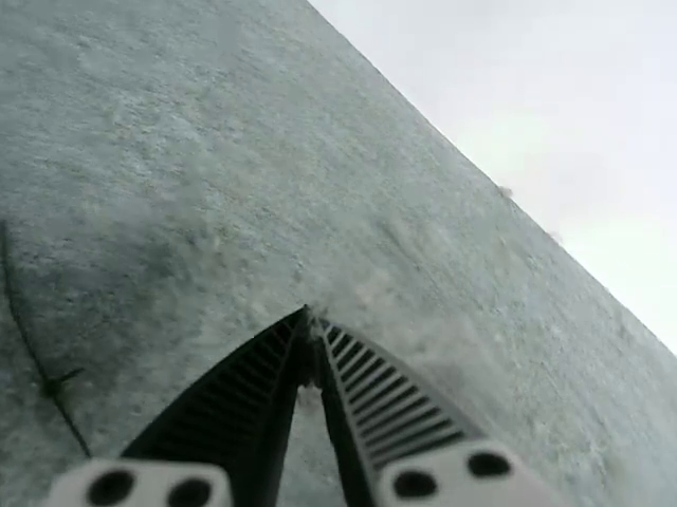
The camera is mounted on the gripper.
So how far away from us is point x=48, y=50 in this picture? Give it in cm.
Around 25.1 cm
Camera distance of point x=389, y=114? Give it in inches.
Around 16.2 in
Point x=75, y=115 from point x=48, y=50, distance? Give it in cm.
Around 4.8 cm
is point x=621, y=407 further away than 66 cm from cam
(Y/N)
N
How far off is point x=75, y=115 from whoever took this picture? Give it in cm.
Around 23.6 cm
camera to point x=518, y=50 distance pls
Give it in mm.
Around 393 mm
